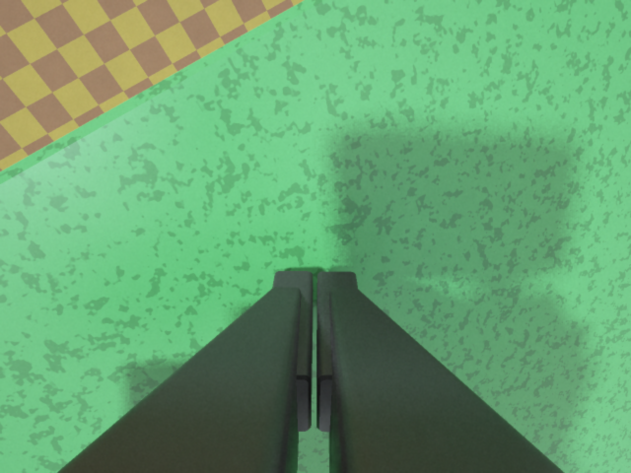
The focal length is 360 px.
the spot at (583, 55) range from camera: 8.6 cm
camera distance difference the spot at (0, 29) vs the spot at (527, 207): 47.8 cm
range to the spot at (292, 93): 7.1 cm
the spot at (342, 232) depth (from camera): 8.2 cm
point-to-point distance the spot at (507, 45)–the spot at (527, 207): 4.0 cm
range to the spot at (356, 171): 7.9 cm
